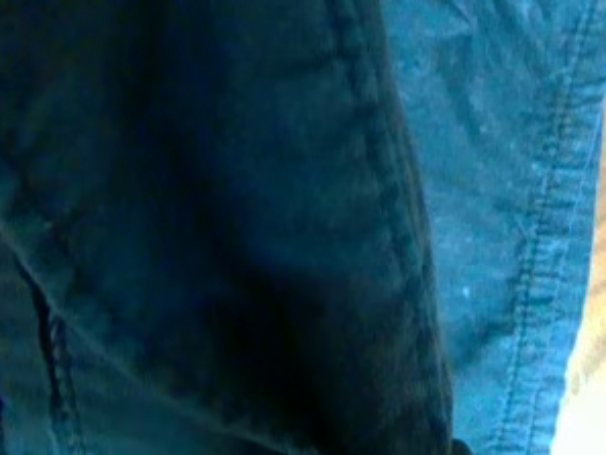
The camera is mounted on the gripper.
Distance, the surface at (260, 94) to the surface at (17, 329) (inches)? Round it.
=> 3 in
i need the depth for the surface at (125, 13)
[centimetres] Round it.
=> 15 cm
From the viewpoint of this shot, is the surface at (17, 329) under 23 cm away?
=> Yes
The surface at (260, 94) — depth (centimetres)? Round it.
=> 15 cm
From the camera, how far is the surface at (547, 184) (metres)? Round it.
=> 0.19 m
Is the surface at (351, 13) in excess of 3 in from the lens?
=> Yes
